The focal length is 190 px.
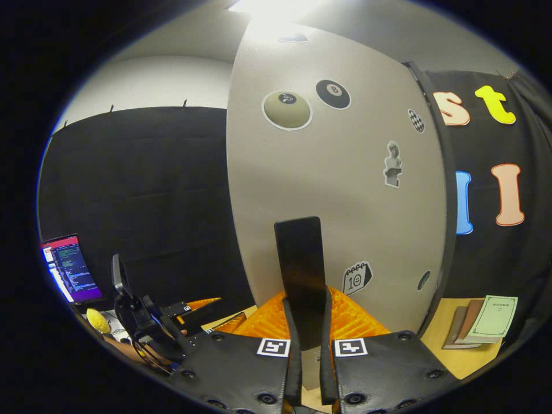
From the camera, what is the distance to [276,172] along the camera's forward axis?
0.476 feet

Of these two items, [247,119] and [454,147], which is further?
[454,147]

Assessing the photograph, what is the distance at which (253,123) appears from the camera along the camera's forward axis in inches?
5.44

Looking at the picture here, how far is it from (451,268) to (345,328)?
91.8 centimetres

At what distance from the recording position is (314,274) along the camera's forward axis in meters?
0.123

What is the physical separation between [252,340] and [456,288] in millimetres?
1035

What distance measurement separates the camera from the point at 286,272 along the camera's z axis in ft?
0.385

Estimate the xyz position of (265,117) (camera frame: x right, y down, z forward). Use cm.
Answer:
(-1.2, -8.7, 14.2)

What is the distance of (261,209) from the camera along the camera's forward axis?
0.460ft

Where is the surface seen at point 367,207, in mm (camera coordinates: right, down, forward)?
(95, 1, 175)

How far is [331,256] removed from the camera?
6.24 inches

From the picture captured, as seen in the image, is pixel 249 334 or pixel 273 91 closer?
pixel 249 334

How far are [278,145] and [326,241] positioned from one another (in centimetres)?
10.4

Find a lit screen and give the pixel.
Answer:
(71,268)

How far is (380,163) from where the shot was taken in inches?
7.08

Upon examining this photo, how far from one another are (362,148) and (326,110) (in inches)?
2.38

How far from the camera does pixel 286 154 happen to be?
0.147 metres

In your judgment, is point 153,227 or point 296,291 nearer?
point 296,291
